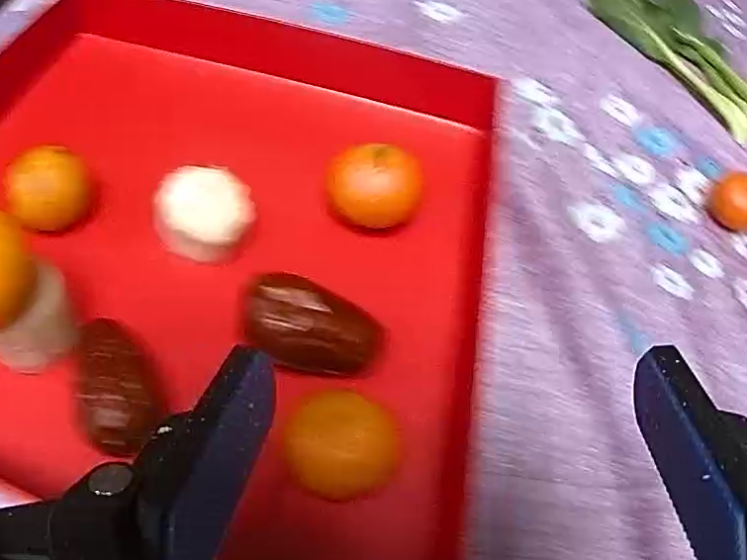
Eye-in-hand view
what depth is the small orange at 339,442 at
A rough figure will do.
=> 16 cm
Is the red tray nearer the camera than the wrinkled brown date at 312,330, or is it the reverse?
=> the wrinkled brown date
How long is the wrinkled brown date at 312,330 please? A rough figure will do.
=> 4 cm
